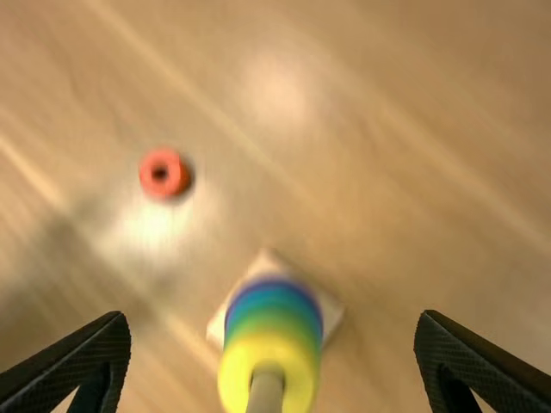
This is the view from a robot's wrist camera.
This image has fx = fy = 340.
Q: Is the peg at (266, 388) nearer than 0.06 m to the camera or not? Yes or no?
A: no
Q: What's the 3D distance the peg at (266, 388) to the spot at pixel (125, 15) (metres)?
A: I'd say 0.358 m.
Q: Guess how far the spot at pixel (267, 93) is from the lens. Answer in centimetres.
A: About 31.5 cm from the camera.
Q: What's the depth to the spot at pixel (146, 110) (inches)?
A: Roughly 12.6 in from the viewpoint.
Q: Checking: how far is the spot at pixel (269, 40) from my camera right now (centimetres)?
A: I'd estimate 32.0 cm.
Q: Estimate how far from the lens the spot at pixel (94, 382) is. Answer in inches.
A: About 3.3 in.
